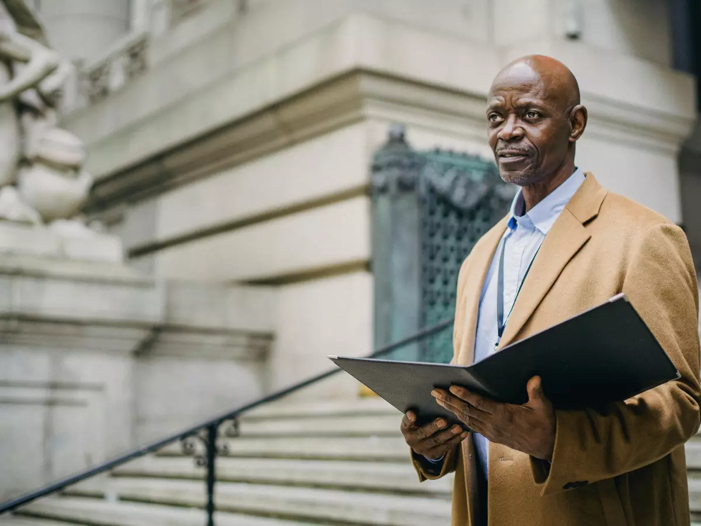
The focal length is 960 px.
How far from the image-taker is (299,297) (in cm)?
1010

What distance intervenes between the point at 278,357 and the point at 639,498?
7.98 metres

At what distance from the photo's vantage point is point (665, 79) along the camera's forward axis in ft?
37.5

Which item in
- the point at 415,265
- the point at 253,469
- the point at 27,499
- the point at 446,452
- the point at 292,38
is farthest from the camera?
the point at 292,38

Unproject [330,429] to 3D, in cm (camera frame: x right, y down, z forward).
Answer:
(-16, 132, 760)

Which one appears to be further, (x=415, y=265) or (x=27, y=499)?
(x=415, y=265)

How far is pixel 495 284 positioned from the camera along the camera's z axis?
2.55 m

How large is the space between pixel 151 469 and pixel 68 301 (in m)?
1.59

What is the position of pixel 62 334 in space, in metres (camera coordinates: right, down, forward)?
(-2.45, 0.61, 8.13)

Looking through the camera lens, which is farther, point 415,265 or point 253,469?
point 415,265

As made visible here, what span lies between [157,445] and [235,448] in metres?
2.30

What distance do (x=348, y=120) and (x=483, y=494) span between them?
24.7 ft

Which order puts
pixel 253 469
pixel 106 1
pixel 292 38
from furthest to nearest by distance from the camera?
pixel 106 1 → pixel 292 38 → pixel 253 469

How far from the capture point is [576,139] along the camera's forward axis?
2434 mm

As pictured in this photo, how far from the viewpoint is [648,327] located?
6.28 feet

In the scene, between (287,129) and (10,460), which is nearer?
(10,460)

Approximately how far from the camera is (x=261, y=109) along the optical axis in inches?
416

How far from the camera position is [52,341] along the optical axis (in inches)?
320

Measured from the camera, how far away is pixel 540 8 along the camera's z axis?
34.0 feet

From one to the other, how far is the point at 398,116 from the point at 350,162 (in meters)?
0.69

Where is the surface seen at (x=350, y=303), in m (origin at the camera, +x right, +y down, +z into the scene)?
(0.00, 0.40, 9.59)

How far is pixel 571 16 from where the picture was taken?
10.5 meters

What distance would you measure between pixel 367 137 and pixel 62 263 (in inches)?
126
